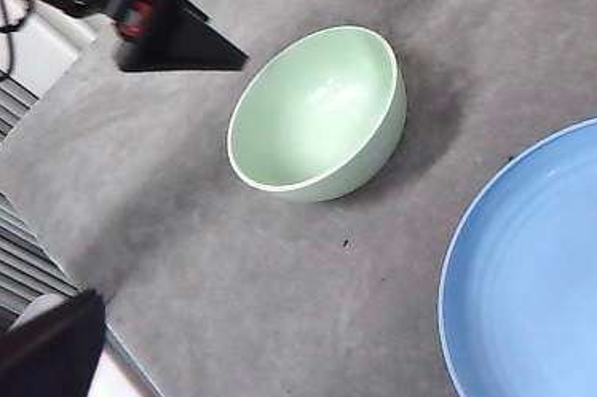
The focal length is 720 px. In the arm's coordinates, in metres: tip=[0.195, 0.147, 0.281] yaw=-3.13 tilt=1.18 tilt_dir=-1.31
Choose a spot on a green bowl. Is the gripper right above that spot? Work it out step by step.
Green bowl: at (320, 113)
Spot straight below the gripper: below the image
Gap right in the image ≈ -0.173 m
Gap up in the image ≈ 0.323 m
Image right, in the arm's axes = (cos(yaw), sin(yaw)) = (cos(-3.13), sin(-3.13)) = (-1.000, -0.012)
Image up, in the arm's axes = (-sin(yaw), cos(yaw)) = (0.012, -1.000)
Move = gap right × image right + gap up × image up = -0.173 × (-1.000, -0.012) + 0.323 × (0.012, -1.000) = (0.177, -0.321) m
Target = tip + move = (0.195, 0.147) + (0.177, -0.321) = (0.372, -0.174) m
Distance to move = √(0.177² + (-0.321)²) = 0.367 m
Lined up (within 0.02 m)? 0.367 ≥ 0.02, so no
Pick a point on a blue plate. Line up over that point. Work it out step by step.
Blue plate: at (596, 268)
Spot straight below the gripper: below the image
Gap right in the image ≈ -0.002 m
Gap up in the image ≈ 0.141 m
Image right, in the arm's axes = (cos(yaw), sin(yaw)) = (cos(-3.13), sin(-3.13)) = (-1.000, -0.012)
Image up, in the arm's axes = (-sin(yaw), cos(yaw)) = (0.012, -1.000)
Move = gap right × image right + gap up × image up = -0.002 × (-1.000, -0.012) + 0.141 × (0.012, -1.000) = (0.004, -0.141) m
Target = tip + move = (0.195, 0.147) + (0.004, -0.141) = (0.199, 0.006) m
Distance to move = √(0.004² + (-0.141)²) = 0.141 m
Lined up before the move (within 0.02 m)? 0.141 ≥ 0.02, so no
